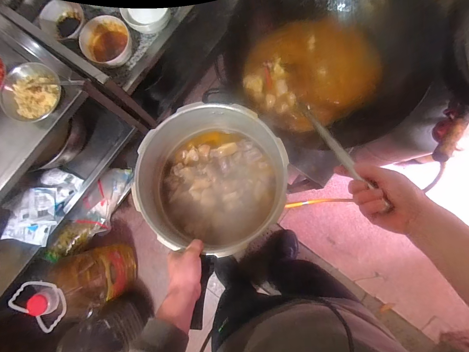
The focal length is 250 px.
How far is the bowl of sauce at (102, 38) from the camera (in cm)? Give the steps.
Opposite edges: (78, 42), (132, 42)
Real size ~ 16.6 cm
Size in the image = 132 - 78 = 54 px
Distance from the camera = focal length * real size / size in the image = 250 * 16.6 / 54 = 76.9 cm
